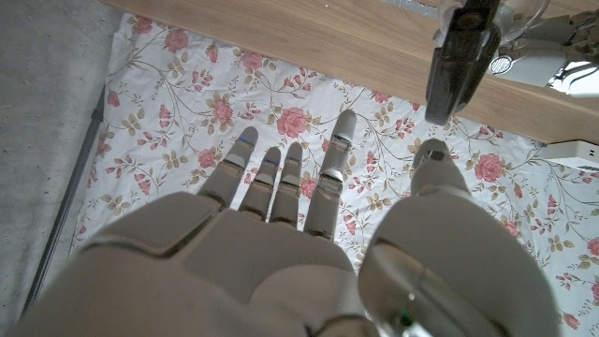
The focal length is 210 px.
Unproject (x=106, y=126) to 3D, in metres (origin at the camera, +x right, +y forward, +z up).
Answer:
(-0.506, 0.535, 0.117)

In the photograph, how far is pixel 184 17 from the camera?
49.1cm

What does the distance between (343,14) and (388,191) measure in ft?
1.38

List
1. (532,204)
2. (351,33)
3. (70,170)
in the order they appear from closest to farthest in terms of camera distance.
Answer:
(351,33) → (70,170) → (532,204)

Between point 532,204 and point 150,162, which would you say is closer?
point 150,162

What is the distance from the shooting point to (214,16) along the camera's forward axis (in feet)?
1.51

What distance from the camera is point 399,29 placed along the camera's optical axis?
367 millimetres

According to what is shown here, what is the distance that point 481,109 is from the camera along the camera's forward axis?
535 millimetres

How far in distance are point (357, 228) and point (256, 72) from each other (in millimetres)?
493

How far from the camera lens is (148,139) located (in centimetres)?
55.2

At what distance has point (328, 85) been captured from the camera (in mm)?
582

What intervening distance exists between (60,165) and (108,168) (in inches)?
5.27

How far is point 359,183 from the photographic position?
594mm

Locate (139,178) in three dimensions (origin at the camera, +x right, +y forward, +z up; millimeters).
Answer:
(-435, 555, -6)

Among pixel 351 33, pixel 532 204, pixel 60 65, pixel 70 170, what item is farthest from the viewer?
pixel 532 204

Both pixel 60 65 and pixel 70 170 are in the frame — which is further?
pixel 70 170

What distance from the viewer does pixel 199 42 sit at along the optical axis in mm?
558

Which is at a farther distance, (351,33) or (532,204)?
(532,204)

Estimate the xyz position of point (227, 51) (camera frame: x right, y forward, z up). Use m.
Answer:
(-0.205, 0.565, 0.313)

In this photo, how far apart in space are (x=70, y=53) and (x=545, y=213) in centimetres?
136.3

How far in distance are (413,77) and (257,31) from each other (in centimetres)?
37.1

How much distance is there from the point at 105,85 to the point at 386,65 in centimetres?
71.3

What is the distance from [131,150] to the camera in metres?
0.55
